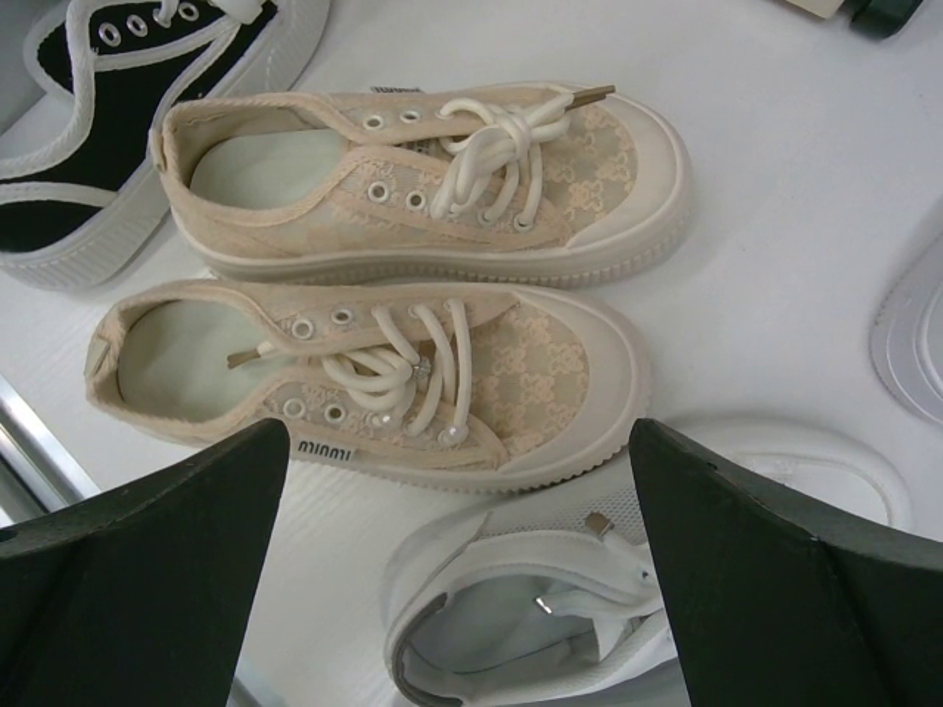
Which direction, right or left, would a robot push the shoe located at (83, 199) to get it to the beige sneaker located at (447, 386)? right
is the beige sneaker located at (447, 386) too wide for a gripper opening of 4 centimetres? yep
vertically in the picture, does the beige sneaker located at (447, 386) go down or up to reach the shoe located at (83, 199)? up
